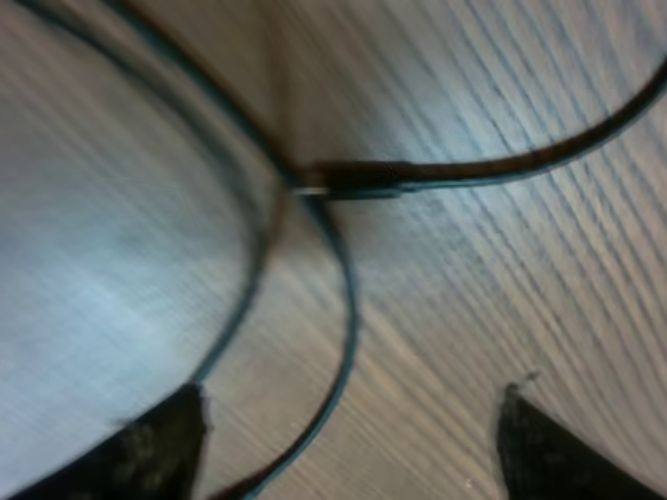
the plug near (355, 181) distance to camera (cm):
14
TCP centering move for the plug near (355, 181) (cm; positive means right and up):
0, 3
